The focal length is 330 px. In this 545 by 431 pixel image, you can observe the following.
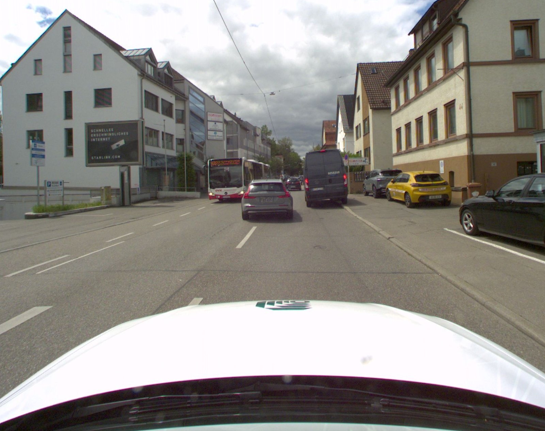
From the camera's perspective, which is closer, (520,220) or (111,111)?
(520,220)

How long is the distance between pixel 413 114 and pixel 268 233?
14.1m

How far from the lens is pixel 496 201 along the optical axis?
21.4 ft

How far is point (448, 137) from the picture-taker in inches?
562

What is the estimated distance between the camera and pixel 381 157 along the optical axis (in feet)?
93.6

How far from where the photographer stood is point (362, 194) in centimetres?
2183

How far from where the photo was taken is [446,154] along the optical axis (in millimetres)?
14810

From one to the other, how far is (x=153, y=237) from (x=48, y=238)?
10.8 feet

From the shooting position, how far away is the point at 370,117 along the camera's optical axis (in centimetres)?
2901

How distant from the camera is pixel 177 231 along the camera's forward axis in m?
10.1

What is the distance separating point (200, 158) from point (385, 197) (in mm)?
25161

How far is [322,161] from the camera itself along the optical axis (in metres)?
15.6

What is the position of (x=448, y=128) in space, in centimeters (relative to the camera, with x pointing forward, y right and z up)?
(1455, 802, 394)

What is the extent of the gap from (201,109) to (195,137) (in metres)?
4.02

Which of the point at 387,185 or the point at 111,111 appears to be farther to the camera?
the point at 111,111

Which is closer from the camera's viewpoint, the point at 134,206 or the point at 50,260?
the point at 50,260

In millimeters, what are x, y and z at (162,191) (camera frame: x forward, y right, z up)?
(27189, -9048, 2027)

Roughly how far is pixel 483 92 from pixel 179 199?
67.1 ft

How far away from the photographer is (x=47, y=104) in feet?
92.7

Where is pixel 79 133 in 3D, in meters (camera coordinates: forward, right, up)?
(28.03, -16.67, 7.00)

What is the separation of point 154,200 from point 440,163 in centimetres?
1966

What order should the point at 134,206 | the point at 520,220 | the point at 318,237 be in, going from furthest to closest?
the point at 134,206 → the point at 318,237 → the point at 520,220

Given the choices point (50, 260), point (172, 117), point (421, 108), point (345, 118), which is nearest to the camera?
point (50, 260)
